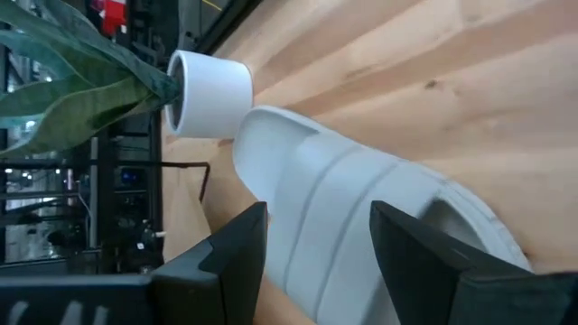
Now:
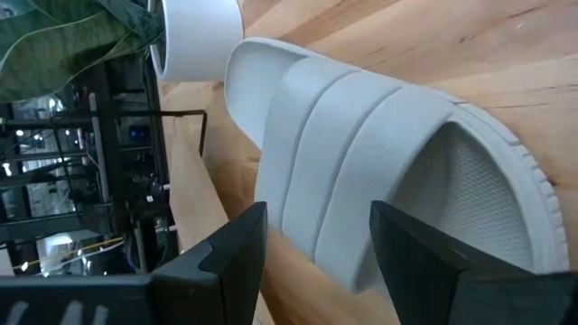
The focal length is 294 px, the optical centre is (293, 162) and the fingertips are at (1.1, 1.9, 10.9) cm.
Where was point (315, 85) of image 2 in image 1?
[324, 159]
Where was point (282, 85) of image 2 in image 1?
[293, 155]
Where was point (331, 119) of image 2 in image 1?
[337, 191]
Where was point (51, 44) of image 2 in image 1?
[83, 104]
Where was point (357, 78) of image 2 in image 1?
[359, 155]
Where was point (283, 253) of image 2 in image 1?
[281, 314]
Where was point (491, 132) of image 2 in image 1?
[473, 208]
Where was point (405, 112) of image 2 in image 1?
[401, 189]
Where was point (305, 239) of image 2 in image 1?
[309, 297]
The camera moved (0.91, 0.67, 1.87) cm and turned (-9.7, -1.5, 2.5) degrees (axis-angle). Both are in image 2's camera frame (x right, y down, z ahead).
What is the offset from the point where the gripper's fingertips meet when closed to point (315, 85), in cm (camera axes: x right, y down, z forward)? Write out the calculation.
Same point in image 1: (324, 159)
Lens distortion: small
With the camera's turn undone = (324, 159) rotated by (9.7, 1.5, -2.5) degrees = (331, 107)
Shift in y = 107 − 85 = 22 px
Pixels from centre = 107 − 162 = -55 px
Depth = (focal length × move down − pixels from centre × move ahead) / shift = (294 × 0.67 − (-55) × 1.87) / 22 = (196.98 − (-102.85)) / 22 = 299.83 / 22 = 13.6 cm
Right of the camera = (x − centre x) × depth / focal length = (315 − 293) × 13.6 / 294 = 1.0 cm
Down from the camera = (y − centre y) × depth / focal length = (85 − 162) × 13.6 / 294 = -3.6 cm
From the fingertips = (right, down, depth) − fingertips = (1.0, -3.6, 13.6) − (1.1, 1.9, 10.9) = (-0.1, -5.5, 2.7) cm
Would the fingertips close on that exact spot? no
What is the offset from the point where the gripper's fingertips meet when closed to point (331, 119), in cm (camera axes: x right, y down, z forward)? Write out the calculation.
Same point in image 1: (337, 191)
Lens distortion: small
With the camera's turn undone = (337, 191) rotated by (9.7, 1.5, -2.5) degrees = (345, 139)
Shift in y = 139 − 119 = 20 px
Pixels from centre = 139 − 162 = -23 px
Depth = (focal length × move down − pixels from centre × move ahead) / shift = (294 × 0.67 − (-23) × 1.87) / 20 = (196.98 − (-43.01)) / 20 = 239.99 / 20 = 12.0 cm
Right of the camera = (x − centre x) × depth / focal length = (331 − 293) × 12.0 / 294 = 1.6 cm
Down from the camera = (y − centre y) × depth / focal length = (119 − 162) × 12.0 / 294 = -1.8 cm
From the fingertips = (right, down, depth) − fingertips = (1.6, -1.8, 12.0) − (1.1, 1.9, 10.9) = (0.5, -3.7, 1.1) cm
Would the fingertips close on that exact spot? no
